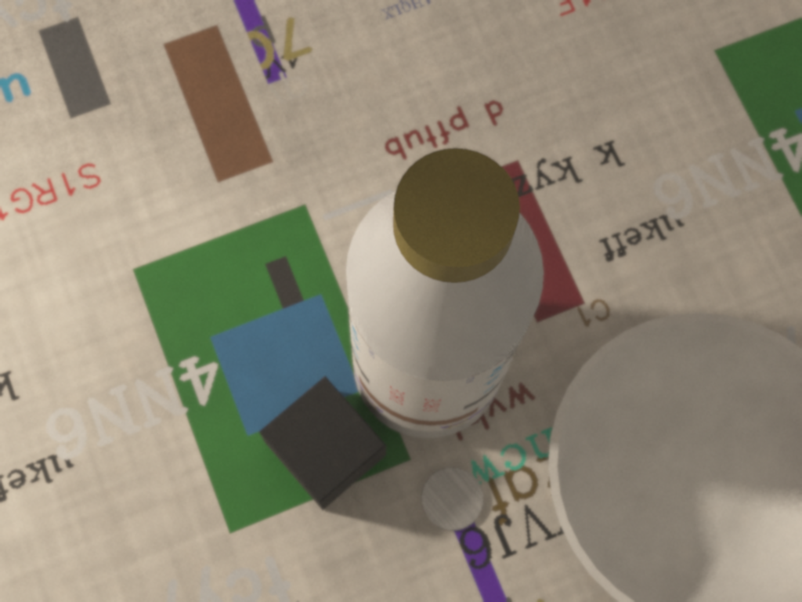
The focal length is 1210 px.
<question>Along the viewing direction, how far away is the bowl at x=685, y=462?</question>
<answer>17.2 inches</answer>
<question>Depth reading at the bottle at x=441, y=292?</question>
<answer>12.0 inches</answer>
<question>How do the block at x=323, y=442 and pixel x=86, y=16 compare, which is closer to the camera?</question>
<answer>the block at x=323, y=442</answer>
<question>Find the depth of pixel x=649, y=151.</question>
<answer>18.7 inches</answer>
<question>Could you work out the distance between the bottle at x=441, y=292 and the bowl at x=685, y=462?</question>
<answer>6.8 inches</answer>
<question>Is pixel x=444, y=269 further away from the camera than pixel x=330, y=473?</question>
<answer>no</answer>
